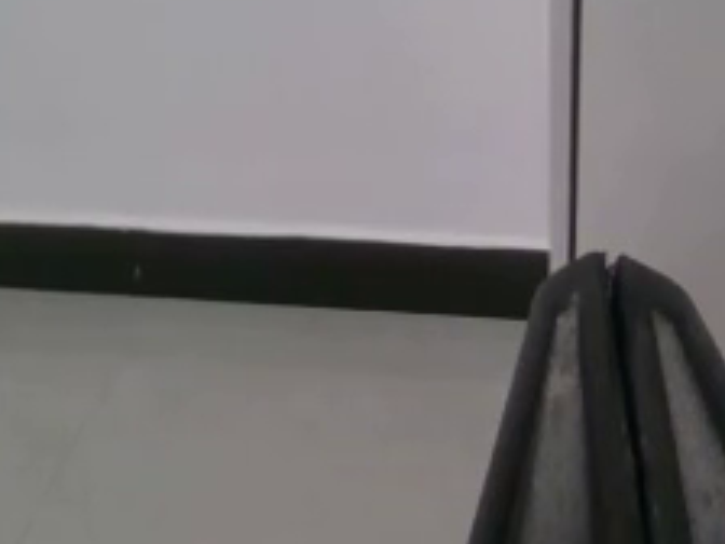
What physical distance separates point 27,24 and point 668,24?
526 millimetres

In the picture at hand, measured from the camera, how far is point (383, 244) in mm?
845

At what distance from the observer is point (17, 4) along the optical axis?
788 mm

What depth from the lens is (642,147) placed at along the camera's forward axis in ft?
1.47

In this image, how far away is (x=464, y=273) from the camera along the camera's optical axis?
0.84m

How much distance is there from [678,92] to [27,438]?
23.21 inches

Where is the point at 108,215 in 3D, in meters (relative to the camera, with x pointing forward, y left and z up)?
(0.895, 0.199, 0.044)

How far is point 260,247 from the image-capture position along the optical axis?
871mm

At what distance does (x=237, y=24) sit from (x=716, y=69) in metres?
0.42

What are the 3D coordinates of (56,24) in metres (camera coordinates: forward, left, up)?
(0.791, 0.208, 0.171)

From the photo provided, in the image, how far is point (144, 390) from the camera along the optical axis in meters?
0.86

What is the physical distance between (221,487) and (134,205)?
245mm

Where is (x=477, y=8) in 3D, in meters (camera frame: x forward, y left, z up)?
(0.709, -0.078, 0.174)

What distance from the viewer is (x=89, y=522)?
766 mm

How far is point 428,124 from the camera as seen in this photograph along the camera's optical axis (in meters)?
0.78

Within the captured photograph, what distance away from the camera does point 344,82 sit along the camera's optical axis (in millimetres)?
768

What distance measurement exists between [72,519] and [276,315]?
229mm
